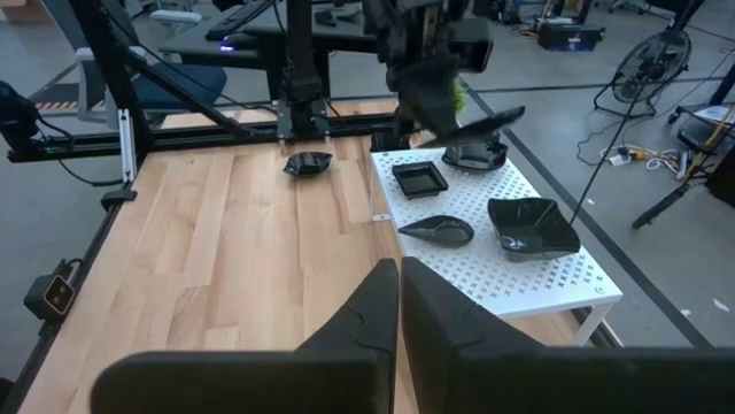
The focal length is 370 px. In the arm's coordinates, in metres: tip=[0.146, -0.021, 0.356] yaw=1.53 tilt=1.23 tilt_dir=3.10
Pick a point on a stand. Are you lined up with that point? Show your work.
Stand: pixel (473, 273)
Where the gripper would land if lowered straight down: below the image
Error right in the image ≈ 0.113 m
Error up in the image ≈ 0.202 m
Image right, in the arm's axes = (cos(yaw), sin(yaw)) = (cos(1.53), sin(1.53)) = (0.041, 0.999)
Image up, in the arm's axes = (-sin(yaw), cos(yaw)) = (-0.999, 0.041)
Move = error right * image right + error up * image up = 0.113 * (0.041, 0.999) + 0.202 * (-0.999, 0.041) = (-0.197, 0.121) m
Goal = tip + move = (0.146, -0.021) + (-0.197, 0.121) = (-0.051, 0.100) m
Distance to move = sqrt((-0.197)^2 + 0.121^2) = 0.231 m
Lined up (within 0.02 m)? 0.231 >= 0.02, so no
